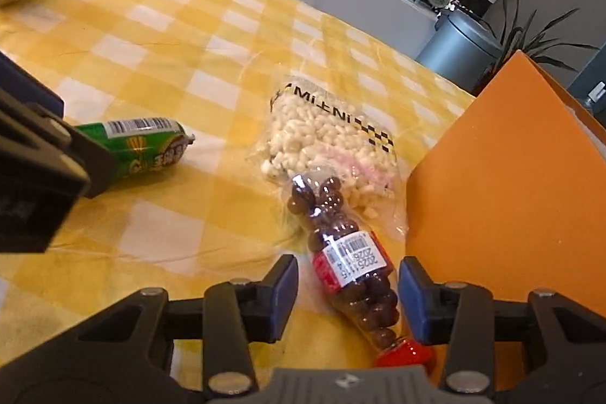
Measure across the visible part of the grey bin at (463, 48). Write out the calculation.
True span ≈ 24.1 cm
Opposite edges: (434, 33), (490, 66)
Span in the image = √((490 - 434)² + (66 - 33)²) = 65 px
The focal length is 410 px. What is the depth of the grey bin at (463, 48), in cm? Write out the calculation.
Depth = focal length · true span / span in the image = 410 · 24.1 / 65 = 152.0 cm
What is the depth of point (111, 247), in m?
0.131
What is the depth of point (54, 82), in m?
0.163
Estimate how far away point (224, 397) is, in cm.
5.4
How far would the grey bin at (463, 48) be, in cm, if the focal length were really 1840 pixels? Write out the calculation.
Depth = focal length · true span / span in the image = 1840 · 24.1 / 65 = 682.2 cm
